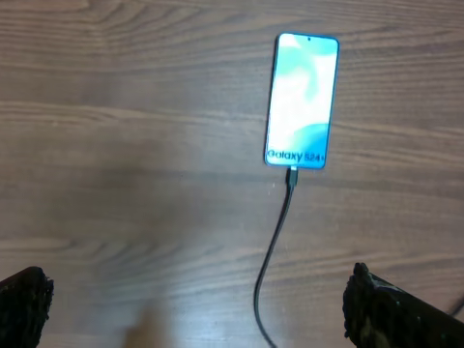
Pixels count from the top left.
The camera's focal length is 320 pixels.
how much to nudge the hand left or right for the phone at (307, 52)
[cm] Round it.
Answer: 13 to the right
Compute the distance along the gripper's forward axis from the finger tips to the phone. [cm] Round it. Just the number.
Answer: 33
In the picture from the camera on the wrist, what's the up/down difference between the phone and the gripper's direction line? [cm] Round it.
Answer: 4 up
